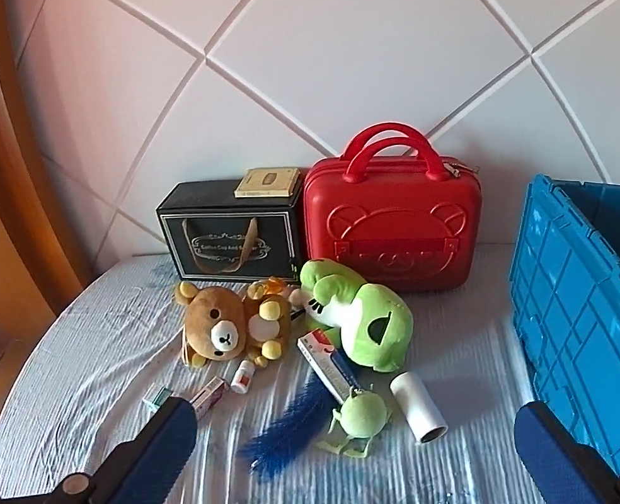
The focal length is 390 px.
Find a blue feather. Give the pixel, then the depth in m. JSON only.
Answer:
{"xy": [290, 428], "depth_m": 0.505}

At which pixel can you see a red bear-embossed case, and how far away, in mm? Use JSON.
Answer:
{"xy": [392, 232], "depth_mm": 620}

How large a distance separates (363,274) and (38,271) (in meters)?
0.815

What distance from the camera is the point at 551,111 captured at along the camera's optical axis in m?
0.623

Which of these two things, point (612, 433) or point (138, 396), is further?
point (138, 396)

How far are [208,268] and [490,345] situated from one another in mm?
557

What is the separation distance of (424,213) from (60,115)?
799mm

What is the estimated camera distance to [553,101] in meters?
0.610

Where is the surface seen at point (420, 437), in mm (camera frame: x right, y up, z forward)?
(144, -247, 459)

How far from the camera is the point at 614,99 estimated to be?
1.875 feet

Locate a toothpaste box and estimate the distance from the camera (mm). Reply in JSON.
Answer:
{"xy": [331, 365], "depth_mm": 550}

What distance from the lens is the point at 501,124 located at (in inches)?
25.97

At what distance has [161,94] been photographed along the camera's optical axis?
684 mm

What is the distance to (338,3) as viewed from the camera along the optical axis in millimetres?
565

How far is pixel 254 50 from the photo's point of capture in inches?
24.70

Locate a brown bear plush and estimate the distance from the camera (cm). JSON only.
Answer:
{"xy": [227, 328], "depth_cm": 56.7}

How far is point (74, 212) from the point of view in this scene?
86.4cm

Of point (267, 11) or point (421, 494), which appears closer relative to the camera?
point (421, 494)

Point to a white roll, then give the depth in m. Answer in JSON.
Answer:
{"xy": [419, 406], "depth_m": 0.485}

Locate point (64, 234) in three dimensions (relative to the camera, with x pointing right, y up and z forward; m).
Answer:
(-0.606, 0.057, 0.816)

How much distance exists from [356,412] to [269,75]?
0.579 m

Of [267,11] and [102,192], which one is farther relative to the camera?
[102,192]

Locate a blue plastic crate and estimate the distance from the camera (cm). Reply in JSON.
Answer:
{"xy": [592, 344], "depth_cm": 30.9}
